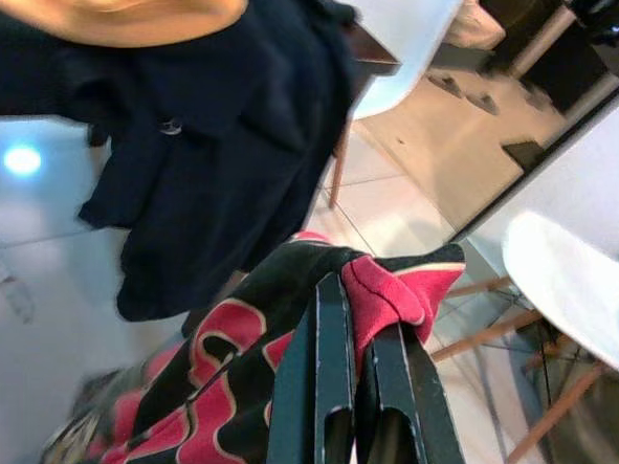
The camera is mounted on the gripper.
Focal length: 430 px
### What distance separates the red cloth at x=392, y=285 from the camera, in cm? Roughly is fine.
9 cm

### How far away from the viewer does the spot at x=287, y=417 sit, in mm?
69 mm

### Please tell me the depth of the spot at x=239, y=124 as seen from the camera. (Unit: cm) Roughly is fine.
31 cm

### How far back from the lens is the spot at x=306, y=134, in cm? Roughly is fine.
34 cm

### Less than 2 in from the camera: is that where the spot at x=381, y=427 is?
no

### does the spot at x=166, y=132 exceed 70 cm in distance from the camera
no

